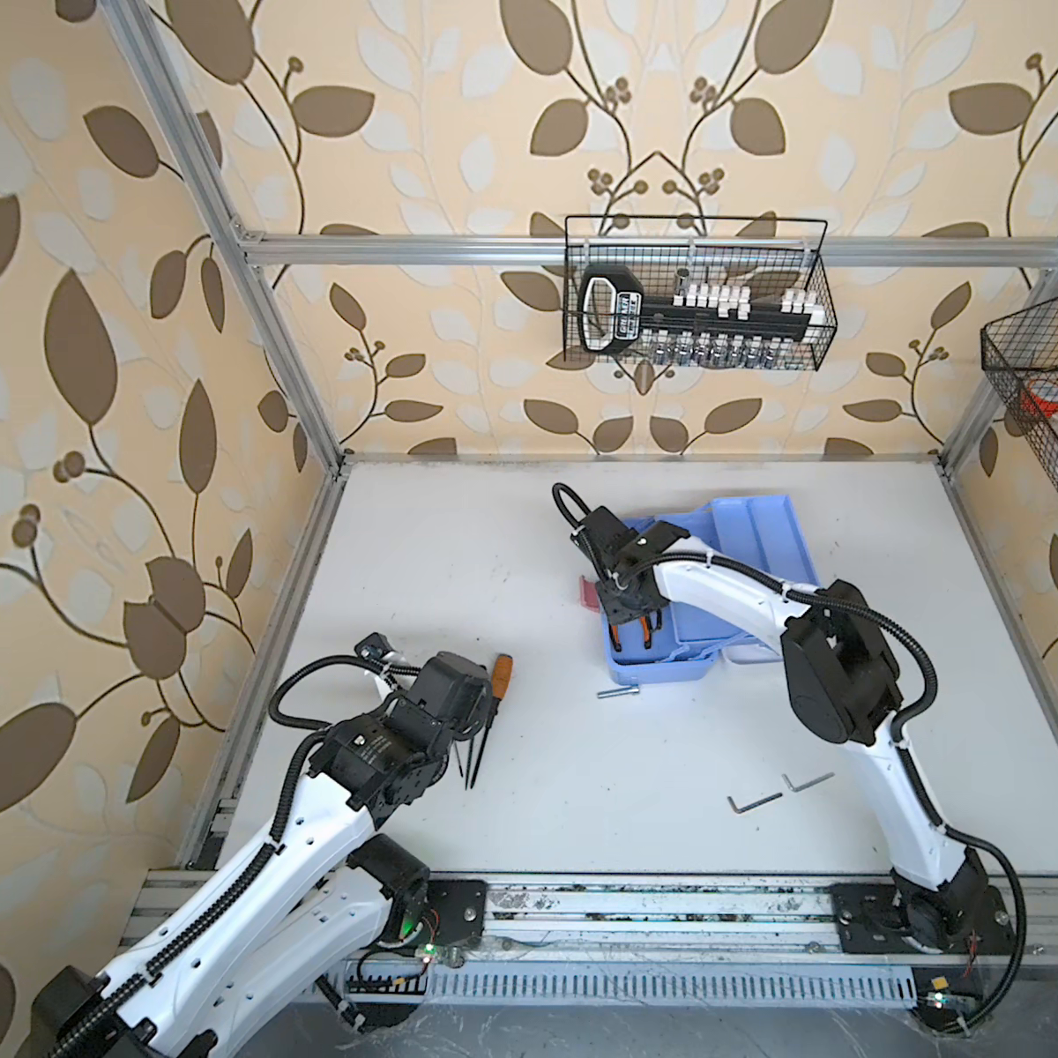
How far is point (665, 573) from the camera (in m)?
0.70
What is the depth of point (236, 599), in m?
0.97
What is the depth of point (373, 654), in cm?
68.7
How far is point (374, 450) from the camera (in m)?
1.27
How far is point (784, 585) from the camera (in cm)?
60.4
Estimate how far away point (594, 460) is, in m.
1.26
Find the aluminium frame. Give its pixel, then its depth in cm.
(332, 440), 123.0 cm
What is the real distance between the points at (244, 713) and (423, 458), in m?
0.53
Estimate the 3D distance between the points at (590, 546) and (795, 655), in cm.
31.0
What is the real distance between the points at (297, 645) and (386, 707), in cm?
47.5
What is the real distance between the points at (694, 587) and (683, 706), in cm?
31.1
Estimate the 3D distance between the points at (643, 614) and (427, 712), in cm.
37.4
